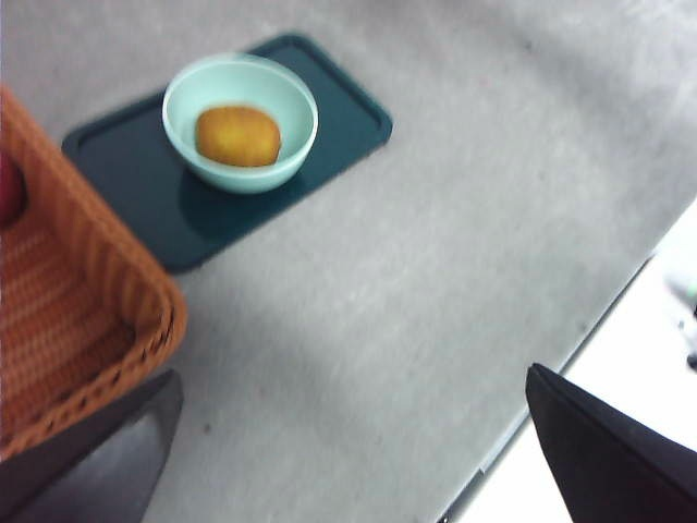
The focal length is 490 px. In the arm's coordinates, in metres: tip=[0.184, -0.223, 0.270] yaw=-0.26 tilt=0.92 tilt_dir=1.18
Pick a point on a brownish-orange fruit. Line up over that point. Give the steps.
Brownish-orange fruit: pixel (237, 134)
Spot straight below the gripper: (300, 498)
Error right in the picture: about -0.069 m
Error up in the picture: about 0.258 m
Picture right, in the arm's axes = (cos(yaw), sin(yaw)) = (cos(-0.26), sin(-0.26)) = (0.966, -0.257)
Picture up, in the arm's axes = (-sin(yaw), cos(yaw)) = (0.257, 0.966)
Move = error right * picture right + error up * picture up = -0.069 * (0.966, -0.257) + 0.258 * (0.257, 0.966) = (0.000, 0.267) m
Goal = tip + move = (0.184, -0.223) + (0.000, 0.267) = (0.184, 0.044) m
Length of the move = sqrt(0.000^2 + 0.267^2) = 0.267 m
Lined up already (within 0.02 m)? 0.267 >= 0.02, so no
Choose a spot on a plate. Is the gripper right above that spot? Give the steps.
Plate: pixel (120, 165)
Spot straight below the gripper: (300, 498)
Error right in the picture: about -0.166 m
Error up in the picture: about 0.252 m
Picture right, in the arm's axes = (cos(yaw), sin(yaw)) = (cos(-0.26), sin(-0.26)) = (0.966, -0.257)
Picture up, in the arm's axes = (-sin(yaw), cos(yaw)) = (0.257, 0.966)
Move = error right * picture right + error up * picture up = -0.166 * (0.966, -0.257) + 0.252 * (0.257, 0.966) = (-0.096, 0.286) m
Goal = tip + move = (0.184, -0.223) + (-0.096, 0.286) = (0.088, 0.063) m
Length of the move = sqrt((-0.096)^2 + 0.286^2) = 0.302 m
Lined up (within 0.02 m)? 0.302 >= 0.02, so no
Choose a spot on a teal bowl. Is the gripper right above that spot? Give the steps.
Teal bowl: pixel (182, 109)
Spot straight below the gripper: (300, 498)
Error right in the picture: about -0.118 m
Error up in the picture: about 0.286 m
Picture right, in the arm's axes = (cos(yaw), sin(yaw)) = (cos(-0.26), sin(-0.26)) = (0.966, -0.257)
Picture up, in the arm's axes = (-sin(yaw), cos(yaw)) = (0.257, 0.966)
Move = error right * picture right + error up * picture up = -0.118 * (0.966, -0.257) + 0.286 * (0.257, 0.966) = (-0.040, 0.307) m
Goal = tip + move = (0.184, -0.223) + (-0.040, 0.307) = (0.144, 0.084) m
Length of the move = sqrt((-0.040)^2 + 0.307^2) = 0.310 m
Lined up (within 0.02 m)? 0.310 >= 0.02, so no
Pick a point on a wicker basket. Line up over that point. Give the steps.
Wicker basket: pixel (65, 316)
Spot straight below the gripper: (300, 498)
Error right in the picture: about -0.173 m
Error up in the picture: about 0.113 m
Picture right, in the arm's axes = (cos(yaw), sin(yaw)) = (cos(-0.26), sin(-0.26)) = (0.966, -0.257)
Picture up, in the arm's axes = (-sin(yaw), cos(yaw)) = (0.257, 0.966)
Move = error right * picture right + error up * picture up = -0.173 * (0.966, -0.257) + 0.113 * (0.257, 0.966) = (-0.138, 0.154) m
Goal = tip + move = (0.184, -0.223) + (-0.138, 0.154) = (0.046, -0.069) m
Length of the move = sqrt((-0.138)^2 + 0.154^2) = 0.207 m
Lined up already (within 0.02 m)? 0.207 >= 0.02, so no
